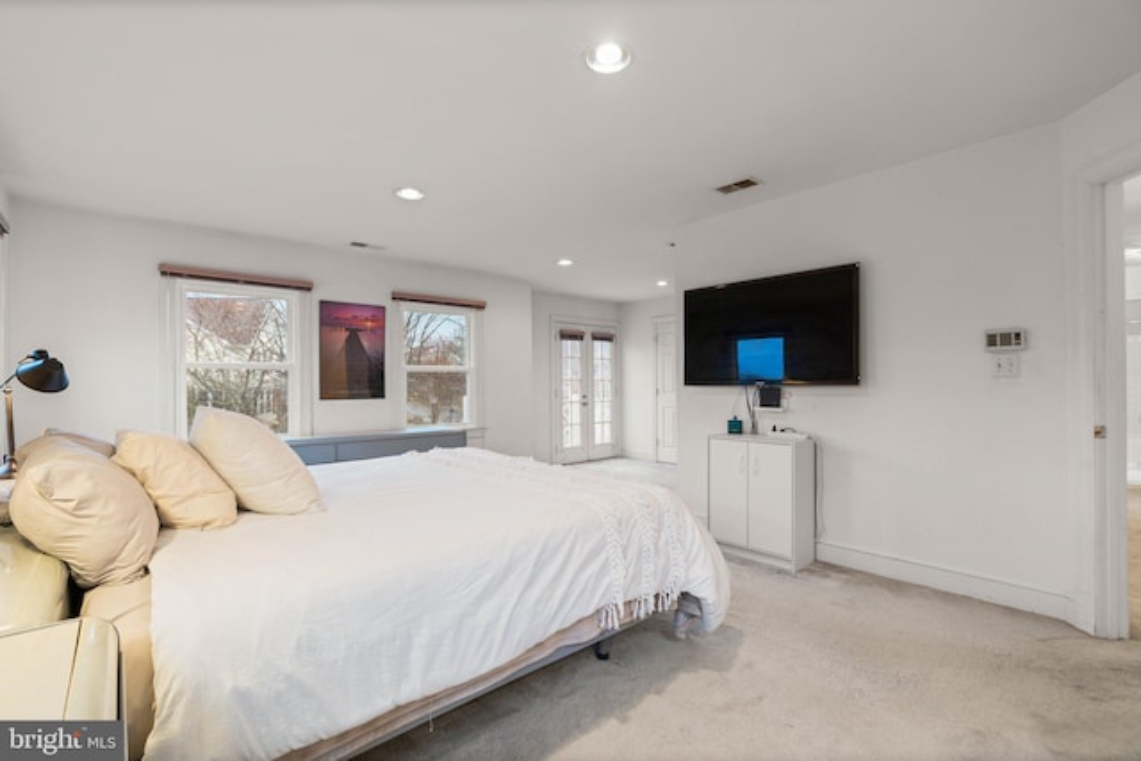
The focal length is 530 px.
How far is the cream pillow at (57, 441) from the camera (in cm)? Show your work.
Endpoints: (15, 455), (113, 446)
Actual size: about 37.7 cm
Apparent size = sqrt((113 - 15)^2 + (455 - 446)^2) = 98 px
Distance = focal length * actual size / apparent size = 530 * 37.7 / 98 = 203.9 cm
